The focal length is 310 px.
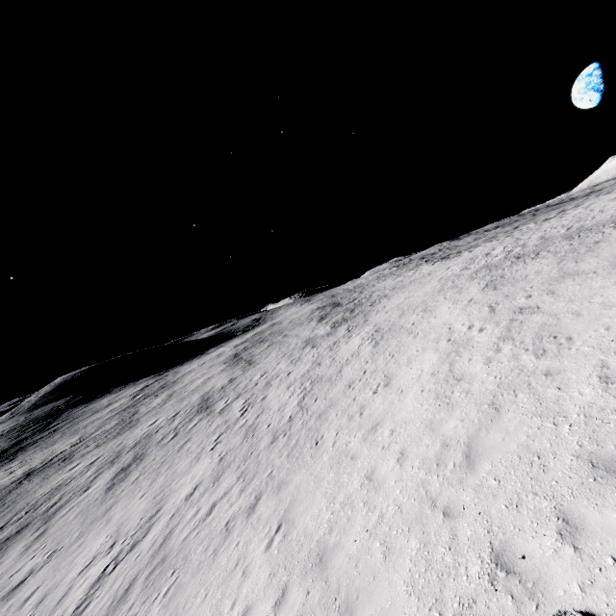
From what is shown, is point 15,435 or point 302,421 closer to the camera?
point 302,421

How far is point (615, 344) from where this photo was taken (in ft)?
23.1

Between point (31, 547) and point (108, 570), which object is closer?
point (108, 570)

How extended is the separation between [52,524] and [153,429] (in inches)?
373

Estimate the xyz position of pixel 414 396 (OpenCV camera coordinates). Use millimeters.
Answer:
(3750, 3105, 10859)

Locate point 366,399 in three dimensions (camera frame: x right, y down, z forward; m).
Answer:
(2.46, 3.89, 13.03)

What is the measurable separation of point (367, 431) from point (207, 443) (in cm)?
1341

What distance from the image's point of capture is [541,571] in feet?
14.3

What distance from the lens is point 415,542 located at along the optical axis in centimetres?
601

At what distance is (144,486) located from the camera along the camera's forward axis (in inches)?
748

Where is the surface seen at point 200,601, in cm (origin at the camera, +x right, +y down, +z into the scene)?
(-298, 813, 855)

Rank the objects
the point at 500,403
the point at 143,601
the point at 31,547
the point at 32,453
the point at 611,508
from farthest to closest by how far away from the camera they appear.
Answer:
the point at 32,453
the point at 31,547
the point at 143,601
the point at 500,403
the point at 611,508

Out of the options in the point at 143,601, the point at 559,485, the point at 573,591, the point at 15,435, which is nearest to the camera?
the point at 573,591

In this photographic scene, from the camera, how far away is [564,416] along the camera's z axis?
624 centimetres

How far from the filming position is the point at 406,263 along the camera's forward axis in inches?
2945

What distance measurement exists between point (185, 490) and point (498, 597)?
50.5 feet

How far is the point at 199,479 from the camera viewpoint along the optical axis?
1590cm

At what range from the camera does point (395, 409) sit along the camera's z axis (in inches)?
427

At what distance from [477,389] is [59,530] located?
1024 inches

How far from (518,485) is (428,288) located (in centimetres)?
2220

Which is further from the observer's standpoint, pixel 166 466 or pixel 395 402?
pixel 166 466

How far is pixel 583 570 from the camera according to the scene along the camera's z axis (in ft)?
13.3

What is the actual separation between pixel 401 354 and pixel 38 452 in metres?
50.4
